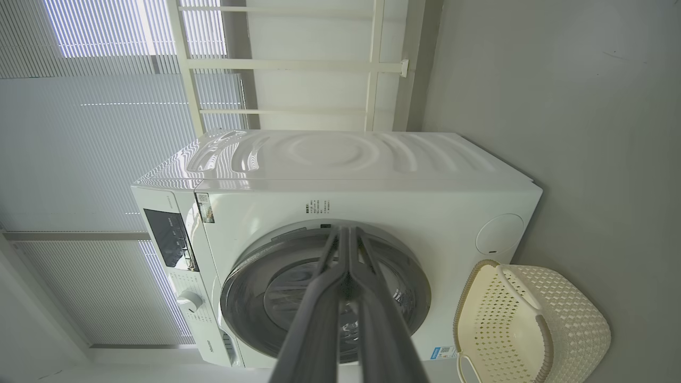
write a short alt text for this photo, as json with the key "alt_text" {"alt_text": "sideways view of a white front-loading washing machine with a cream laundry basket on the floor in front of it"}
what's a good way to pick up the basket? lift it by its handles and keep it level so nothing inside tips out.
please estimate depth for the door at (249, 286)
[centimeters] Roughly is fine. Roughly 54 centimetres from the viewpoint.
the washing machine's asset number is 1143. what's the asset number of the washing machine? it's 1143
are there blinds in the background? yes, there are slatted blinds behind the machine.
